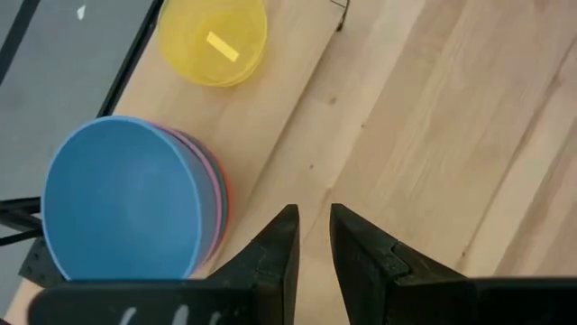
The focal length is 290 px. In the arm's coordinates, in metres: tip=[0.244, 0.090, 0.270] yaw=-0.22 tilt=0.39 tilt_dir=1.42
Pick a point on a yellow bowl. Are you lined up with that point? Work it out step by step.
Yellow bowl: at (211, 30)
Where the gripper would land: (306, 188)
Offset right in the image: about -0.111 m
Offset up in the image: about 0.188 m
Image right, in the arm's axes = (cos(yaw), sin(yaw)) = (cos(-0.22), sin(-0.22)) = (0.976, -0.218)
Image up, in the arm's axes = (-sin(yaw), cos(yaw)) = (0.218, 0.976)
Move = offset right * image right + offset up * image up = -0.111 * (0.976, -0.218) + 0.188 * (0.218, 0.976) = (-0.067, 0.208) m
New position = tip + move = (0.244, 0.090) + (-0.067, 0.208) = (0.177, 0.298) m
Distance to move = sqrt((-0.067)^2 + 0.208^2) = 0.219 m
Lined up (within 0.02 m)? 0.219 >= 0.02, so no
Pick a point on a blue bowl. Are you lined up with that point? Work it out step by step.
Blue bowl: at (129, 202)
Where the gripper would land: (306, 188)
Offset right in the image: about -0.175 m
Offset up in the image: about -0.009 m
Image right, in the arm's axes = (cos(yaw), sin(yaw)) = (cos(-0.22), sin(-0.22)) = (0.976, -0.218)
Image up, in the arm's axes = (-sin(yaw), cos(yaw)) = (0.218, 0.976)
Move = offset right * image right + offset up * image up = -0.175 * (0.976, -0.218) + (-0.009) * (0.218, 0.976) = (-0.173, 0.029) m
New position = tip + move = (0.244, 0.090) + (-0.173, 0.029) = (0.071, 0.119) m
Distance to move = sqrt((-0.173)^2 + 0.029^2) = 0.175 m
Lined up (within 0.02 m)? 0.175 >= 0.02, so no
